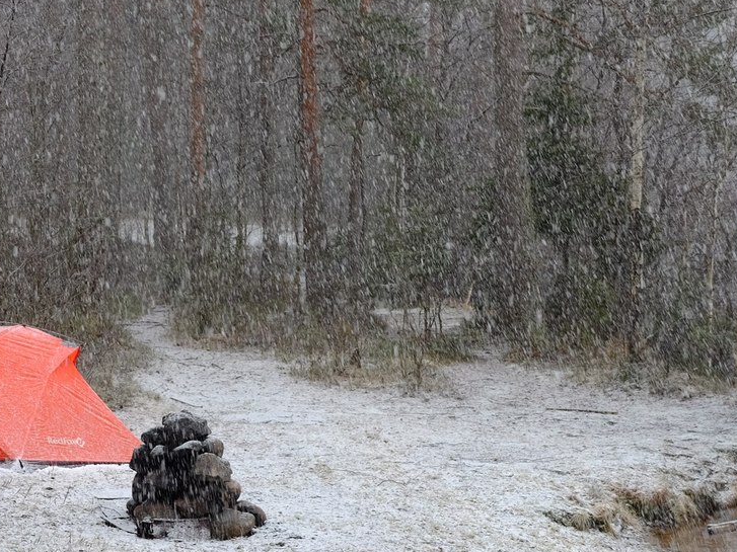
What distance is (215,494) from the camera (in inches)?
275

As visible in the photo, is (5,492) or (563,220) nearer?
(5,492)

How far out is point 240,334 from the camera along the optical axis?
1628 cm

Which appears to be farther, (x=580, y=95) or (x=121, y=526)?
(x=580, y=95)

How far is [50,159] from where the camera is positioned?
1667 cm

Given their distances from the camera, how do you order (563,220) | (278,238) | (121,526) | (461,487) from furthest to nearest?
(278,238) > (563,220) > (461,487) > (121,526)

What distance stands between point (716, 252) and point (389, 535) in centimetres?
1568

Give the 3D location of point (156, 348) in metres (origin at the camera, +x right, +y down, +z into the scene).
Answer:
(-2.96, 1.01, 15.53)

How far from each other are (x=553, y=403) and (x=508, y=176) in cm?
397

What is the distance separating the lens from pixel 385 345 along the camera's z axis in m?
15.0

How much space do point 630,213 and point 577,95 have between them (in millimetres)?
1943

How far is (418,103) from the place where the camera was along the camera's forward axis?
667 inches

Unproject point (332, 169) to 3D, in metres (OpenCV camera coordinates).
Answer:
(-0.97, -2.85, 29.38)

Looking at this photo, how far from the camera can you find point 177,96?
25.9 metres

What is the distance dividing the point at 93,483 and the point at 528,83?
13532mm

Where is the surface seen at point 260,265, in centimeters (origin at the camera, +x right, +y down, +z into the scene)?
(-185, -18, 1889)

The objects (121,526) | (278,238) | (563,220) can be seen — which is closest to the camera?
(121,526)

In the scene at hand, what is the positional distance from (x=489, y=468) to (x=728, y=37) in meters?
10.6

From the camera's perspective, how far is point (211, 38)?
25546 millimetres

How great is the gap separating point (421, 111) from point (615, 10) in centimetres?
329

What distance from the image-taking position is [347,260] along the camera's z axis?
54.3 ft

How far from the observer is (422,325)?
16.4 metres

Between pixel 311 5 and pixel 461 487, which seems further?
pixel 311 5
